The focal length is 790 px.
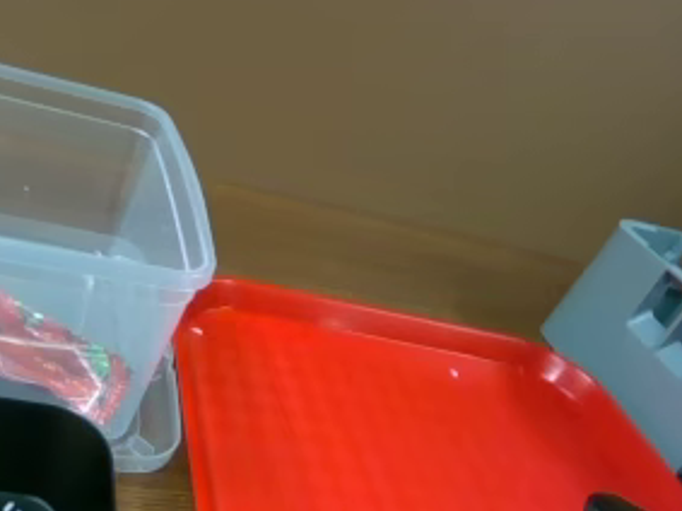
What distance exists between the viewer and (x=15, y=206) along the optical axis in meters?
0.435

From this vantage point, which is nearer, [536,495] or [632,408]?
[536,495]

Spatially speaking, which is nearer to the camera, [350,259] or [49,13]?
[49,13]

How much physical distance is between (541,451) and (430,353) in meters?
0.090

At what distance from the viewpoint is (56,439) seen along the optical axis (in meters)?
0.290

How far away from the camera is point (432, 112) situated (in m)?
0.683

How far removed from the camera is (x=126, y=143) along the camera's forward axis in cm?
43.0

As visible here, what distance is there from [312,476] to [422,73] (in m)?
0.387

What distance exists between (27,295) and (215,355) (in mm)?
175

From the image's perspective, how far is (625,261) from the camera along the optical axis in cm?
59.6

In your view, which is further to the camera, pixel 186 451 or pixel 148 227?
pixel 148 227

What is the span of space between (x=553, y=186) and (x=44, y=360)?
1.903ft

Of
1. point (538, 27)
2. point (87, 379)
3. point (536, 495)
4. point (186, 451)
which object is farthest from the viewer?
point (538, 27)

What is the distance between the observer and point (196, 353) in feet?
1.399

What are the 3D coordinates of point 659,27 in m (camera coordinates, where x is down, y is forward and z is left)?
(-0.192, 0.713, -0.262)

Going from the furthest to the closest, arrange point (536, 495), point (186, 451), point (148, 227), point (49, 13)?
point (49, 13) > point (536, 495) > point (148, 227) > point (186, 451)

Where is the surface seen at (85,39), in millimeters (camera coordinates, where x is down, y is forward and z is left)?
(-159, 552, 188)

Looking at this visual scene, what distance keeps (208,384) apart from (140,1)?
30.2cm

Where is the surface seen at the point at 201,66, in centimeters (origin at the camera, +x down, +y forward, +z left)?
(-14.5, 59.3, 10.8)

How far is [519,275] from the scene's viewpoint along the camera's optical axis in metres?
0.726

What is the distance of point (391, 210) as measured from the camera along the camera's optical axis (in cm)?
72.4

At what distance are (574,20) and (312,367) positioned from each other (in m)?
0.398

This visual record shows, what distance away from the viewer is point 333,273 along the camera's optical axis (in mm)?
584
